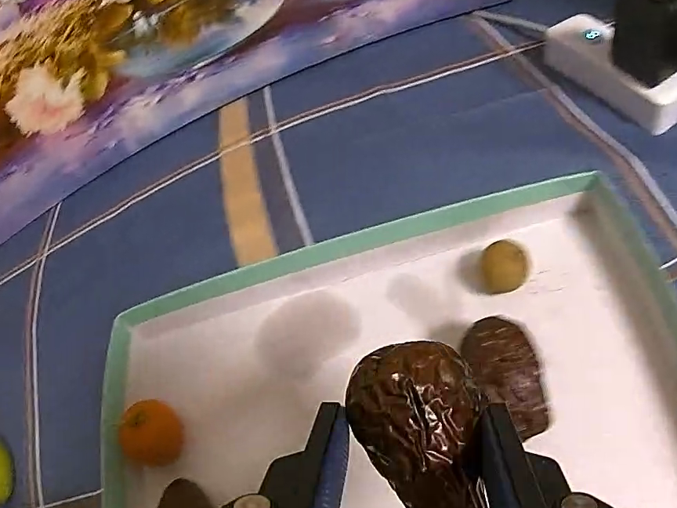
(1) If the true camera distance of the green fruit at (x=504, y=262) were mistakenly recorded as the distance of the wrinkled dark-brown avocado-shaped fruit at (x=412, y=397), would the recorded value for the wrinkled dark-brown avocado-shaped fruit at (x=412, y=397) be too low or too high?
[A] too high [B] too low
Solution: [A] too high
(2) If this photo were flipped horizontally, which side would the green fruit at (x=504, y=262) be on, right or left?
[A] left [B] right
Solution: [A] left
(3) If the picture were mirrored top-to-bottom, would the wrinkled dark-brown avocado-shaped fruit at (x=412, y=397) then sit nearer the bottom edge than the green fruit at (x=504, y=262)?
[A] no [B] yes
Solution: [A] no
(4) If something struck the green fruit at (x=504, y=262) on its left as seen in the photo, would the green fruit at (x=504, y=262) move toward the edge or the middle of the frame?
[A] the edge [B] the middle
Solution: [A] the edge
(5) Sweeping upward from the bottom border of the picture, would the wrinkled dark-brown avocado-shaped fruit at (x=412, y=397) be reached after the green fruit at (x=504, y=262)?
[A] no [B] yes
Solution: [A] no
